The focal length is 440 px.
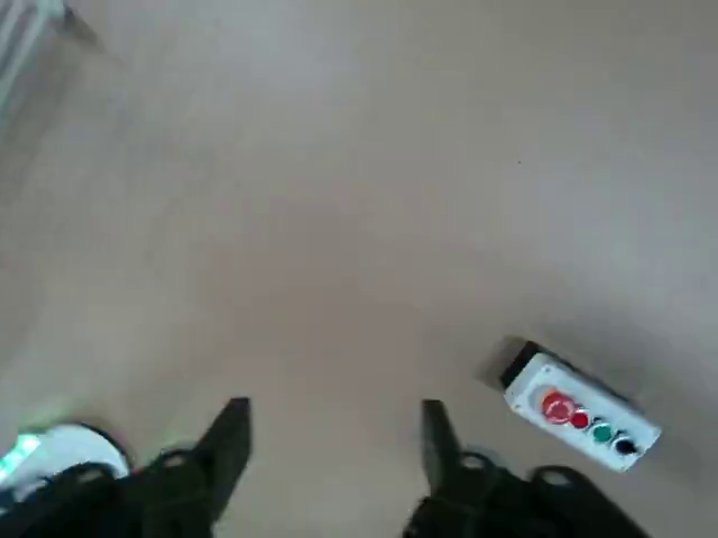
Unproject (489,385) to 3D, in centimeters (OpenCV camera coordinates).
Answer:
(17.2, 14.7, 58.0)

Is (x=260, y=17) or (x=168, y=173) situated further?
(x=168, y=173)

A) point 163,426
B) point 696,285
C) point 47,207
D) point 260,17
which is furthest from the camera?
point 163,426

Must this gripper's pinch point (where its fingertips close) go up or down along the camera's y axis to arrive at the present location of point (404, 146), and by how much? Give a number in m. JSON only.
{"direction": "up", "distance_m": 0.201}

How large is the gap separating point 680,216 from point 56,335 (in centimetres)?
82.7

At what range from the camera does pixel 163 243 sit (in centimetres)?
56.3

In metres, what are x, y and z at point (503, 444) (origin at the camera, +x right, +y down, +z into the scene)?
(0.198, 0.236, 0.603)

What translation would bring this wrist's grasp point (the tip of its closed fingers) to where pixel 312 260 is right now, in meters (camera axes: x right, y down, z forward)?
(-0.053, -0.069, 0.397)

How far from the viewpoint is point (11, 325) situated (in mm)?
615

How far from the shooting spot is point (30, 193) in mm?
559

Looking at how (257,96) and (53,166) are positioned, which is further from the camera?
(53,166)

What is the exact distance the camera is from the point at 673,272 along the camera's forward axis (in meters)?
0.521

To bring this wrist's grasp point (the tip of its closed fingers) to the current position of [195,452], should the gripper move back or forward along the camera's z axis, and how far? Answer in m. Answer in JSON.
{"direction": "back", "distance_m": 0.045}

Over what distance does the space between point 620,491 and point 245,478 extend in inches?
21.41

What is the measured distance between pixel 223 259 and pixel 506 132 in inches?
14.84

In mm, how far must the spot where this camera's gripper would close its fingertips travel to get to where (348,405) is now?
468

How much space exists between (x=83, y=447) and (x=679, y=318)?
81.9 centimetres

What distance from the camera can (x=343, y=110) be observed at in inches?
19.70

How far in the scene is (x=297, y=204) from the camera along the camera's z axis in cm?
53.5

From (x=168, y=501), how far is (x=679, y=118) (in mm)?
591

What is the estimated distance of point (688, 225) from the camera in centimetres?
50.5

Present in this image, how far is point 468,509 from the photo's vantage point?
0.081m

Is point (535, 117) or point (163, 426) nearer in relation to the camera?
point (535, 117)

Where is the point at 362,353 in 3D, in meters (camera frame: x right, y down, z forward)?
(0.003, 0.105, 0.582)

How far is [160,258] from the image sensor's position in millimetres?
568

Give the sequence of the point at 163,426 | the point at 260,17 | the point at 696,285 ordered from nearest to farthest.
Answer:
the point at 260,17, the point at 696,285, the point at 163,426

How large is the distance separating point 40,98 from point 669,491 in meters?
0.972
